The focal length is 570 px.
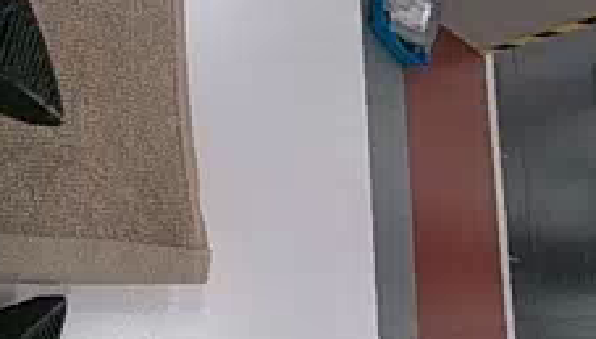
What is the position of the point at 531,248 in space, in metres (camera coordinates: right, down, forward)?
(1.268, 0.434, 3.151)

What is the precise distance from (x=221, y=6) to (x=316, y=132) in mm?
91

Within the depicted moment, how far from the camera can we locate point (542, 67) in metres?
3.82

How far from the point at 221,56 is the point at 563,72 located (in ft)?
14.61

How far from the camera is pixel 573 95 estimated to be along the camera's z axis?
14.385 feet

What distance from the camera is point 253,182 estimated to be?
11.53 inches

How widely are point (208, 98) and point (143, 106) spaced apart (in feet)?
0.13

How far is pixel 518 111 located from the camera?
10.832ft

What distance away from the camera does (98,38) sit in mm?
236

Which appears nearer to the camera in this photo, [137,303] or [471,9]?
[137,303]

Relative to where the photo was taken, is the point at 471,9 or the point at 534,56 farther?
the point at 534,56

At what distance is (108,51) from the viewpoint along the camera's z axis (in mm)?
239

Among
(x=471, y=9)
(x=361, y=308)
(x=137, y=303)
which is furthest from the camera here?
(x=471, y=9)

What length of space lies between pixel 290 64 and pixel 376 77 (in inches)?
70.96

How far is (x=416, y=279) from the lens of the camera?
208.7cm

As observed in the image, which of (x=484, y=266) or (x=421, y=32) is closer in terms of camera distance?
(x=421, y=32)

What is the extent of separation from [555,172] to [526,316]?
1183mm

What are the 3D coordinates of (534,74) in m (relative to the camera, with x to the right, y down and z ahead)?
(1.455, -0.579, 3.650)

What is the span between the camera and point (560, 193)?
373.5 cm

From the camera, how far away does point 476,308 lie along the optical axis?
246.2 centimetres

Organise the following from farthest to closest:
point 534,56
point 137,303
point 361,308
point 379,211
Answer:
point 534,56, point 379,211, point 361,308, point 137,303

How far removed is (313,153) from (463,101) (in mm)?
2493

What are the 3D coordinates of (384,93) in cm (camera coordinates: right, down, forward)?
(31.0, -27.4, 212.2)
